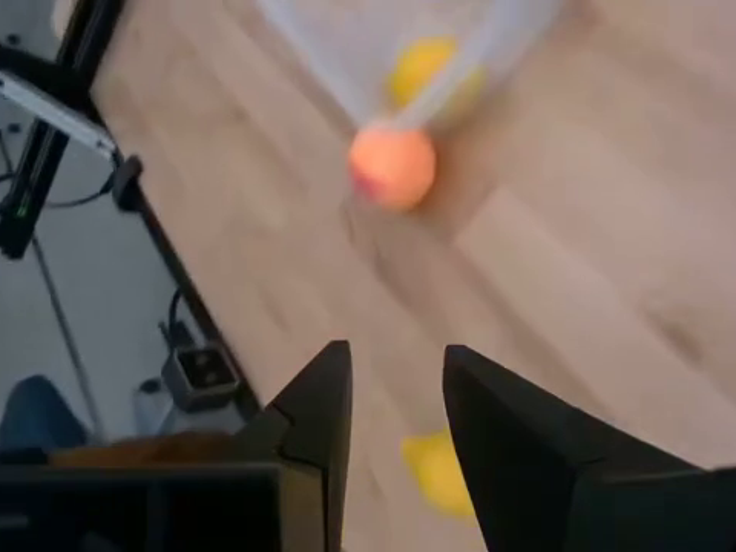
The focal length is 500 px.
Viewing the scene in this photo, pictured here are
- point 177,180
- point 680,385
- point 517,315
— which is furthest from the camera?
point 177,180

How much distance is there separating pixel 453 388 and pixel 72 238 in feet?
8.70

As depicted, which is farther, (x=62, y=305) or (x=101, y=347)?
(x=62, y=305)

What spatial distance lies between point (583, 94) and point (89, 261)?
7.841 feet

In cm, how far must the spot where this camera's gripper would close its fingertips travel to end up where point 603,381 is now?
17.7

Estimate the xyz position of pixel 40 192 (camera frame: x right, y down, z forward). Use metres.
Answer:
(-0.443, -0.113, 0.647)

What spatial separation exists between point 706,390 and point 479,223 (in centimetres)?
13.2

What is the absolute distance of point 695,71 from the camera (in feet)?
0.75

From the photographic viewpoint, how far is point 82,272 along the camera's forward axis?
225.2cm

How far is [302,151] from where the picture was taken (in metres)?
0.37

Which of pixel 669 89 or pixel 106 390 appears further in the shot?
pixel 106 390

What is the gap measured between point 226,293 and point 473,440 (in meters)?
0.35

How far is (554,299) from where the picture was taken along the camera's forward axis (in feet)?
0.85

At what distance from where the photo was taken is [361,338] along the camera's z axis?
0.33 meters

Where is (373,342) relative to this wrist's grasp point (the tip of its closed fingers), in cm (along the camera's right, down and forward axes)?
(-0.2, 2.4, 21.5)

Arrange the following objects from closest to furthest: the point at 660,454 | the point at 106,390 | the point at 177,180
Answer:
1. the point at 660,454
2. the point at 177,180
3. the point at 106,390

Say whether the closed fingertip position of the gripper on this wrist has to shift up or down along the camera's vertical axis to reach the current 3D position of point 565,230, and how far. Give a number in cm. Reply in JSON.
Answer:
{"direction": "up", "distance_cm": 4.3}

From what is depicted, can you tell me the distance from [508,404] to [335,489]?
0.096 feet

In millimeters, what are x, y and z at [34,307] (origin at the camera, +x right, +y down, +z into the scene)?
(-1779, 167, 2544)

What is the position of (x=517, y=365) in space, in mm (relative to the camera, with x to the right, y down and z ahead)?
(79, 48, 270)

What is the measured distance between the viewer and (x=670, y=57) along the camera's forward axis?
235 millimetres

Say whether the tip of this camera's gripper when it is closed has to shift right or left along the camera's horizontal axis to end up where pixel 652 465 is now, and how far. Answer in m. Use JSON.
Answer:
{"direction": "right", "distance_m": 0.029}

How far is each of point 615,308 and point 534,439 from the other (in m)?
0.20

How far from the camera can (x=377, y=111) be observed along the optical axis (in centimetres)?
32.9

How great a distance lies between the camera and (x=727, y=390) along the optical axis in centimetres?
21.7

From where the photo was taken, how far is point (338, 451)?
0.07 metres

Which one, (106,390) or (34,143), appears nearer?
(34,143)
